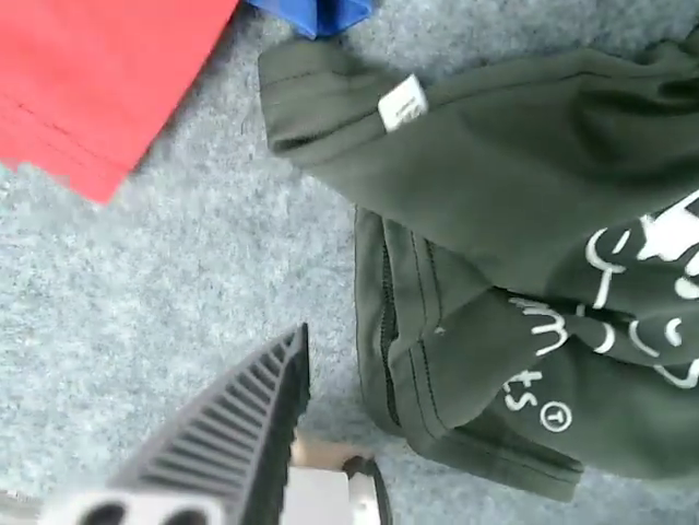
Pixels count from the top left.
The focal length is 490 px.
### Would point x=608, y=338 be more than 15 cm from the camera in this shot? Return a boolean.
True

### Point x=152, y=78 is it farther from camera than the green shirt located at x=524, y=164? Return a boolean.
False

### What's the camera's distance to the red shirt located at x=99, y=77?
14.4 cm.

